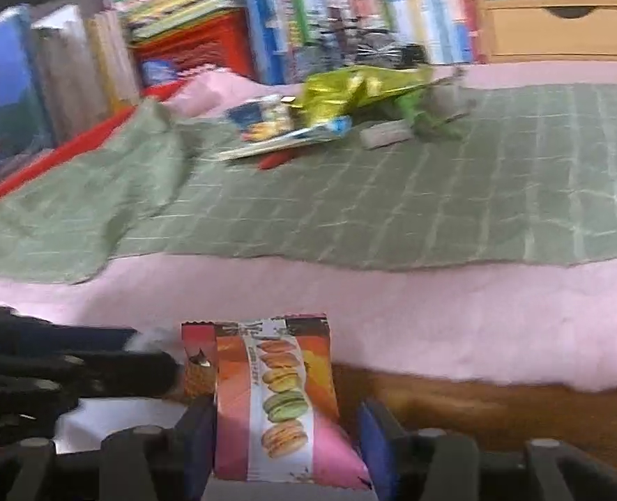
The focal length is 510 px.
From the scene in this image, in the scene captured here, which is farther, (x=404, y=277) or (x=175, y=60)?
(x=175, y=60)

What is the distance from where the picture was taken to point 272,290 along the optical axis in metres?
0.285

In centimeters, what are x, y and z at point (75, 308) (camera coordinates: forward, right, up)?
(32.5, -15.7, -3.8)

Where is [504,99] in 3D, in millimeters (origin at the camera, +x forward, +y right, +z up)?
(486, 198, 154)

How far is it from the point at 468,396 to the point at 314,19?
27.71 inches

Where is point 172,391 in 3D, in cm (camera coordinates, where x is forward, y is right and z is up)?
(20.7, -5.7, -5.9)

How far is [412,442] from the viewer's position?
9.6 centimetres

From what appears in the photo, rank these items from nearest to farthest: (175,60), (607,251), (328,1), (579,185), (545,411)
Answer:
1. (545,411)
2. (607,251)
3. (579,185)
4. (328,1)
5. (175,60)

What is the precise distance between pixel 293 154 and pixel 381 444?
38.5cm

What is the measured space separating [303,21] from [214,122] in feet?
0.831

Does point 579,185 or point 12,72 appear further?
point 12,72

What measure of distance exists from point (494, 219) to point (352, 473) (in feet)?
0.683

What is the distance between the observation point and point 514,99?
481 millimetres

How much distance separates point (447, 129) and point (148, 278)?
280 mm

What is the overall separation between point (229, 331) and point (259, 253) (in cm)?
17.6

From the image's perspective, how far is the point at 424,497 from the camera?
2.78 inches

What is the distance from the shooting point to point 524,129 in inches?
15.86

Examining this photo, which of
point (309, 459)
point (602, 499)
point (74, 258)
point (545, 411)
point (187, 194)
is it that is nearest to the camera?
point (602, 499)

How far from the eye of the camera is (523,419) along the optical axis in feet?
0.609

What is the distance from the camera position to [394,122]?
0.439 metres

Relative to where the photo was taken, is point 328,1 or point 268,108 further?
point 328,1

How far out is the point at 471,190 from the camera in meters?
0.331

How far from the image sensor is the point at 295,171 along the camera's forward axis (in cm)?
42.8
